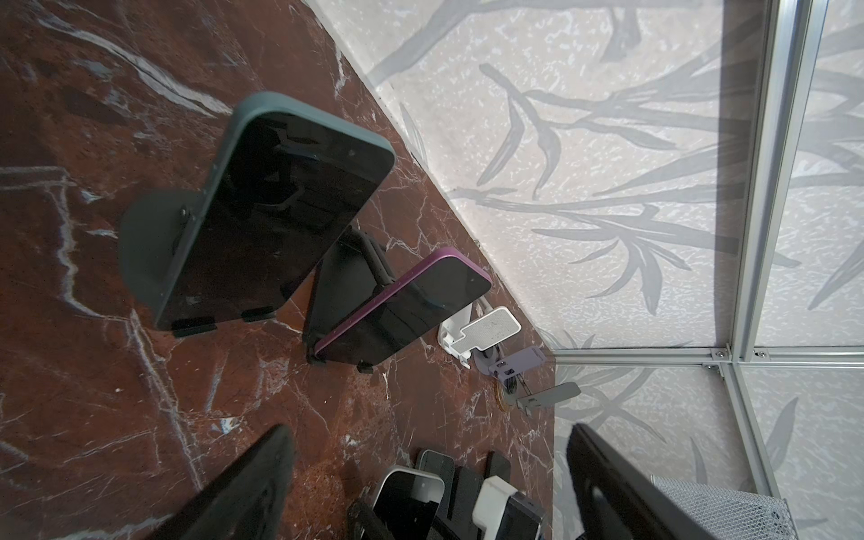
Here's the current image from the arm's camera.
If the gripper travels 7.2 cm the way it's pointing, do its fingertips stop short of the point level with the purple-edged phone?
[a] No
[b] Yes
b
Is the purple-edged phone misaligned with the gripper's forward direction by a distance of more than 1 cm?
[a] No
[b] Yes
b
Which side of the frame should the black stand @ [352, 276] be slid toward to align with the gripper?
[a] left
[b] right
b
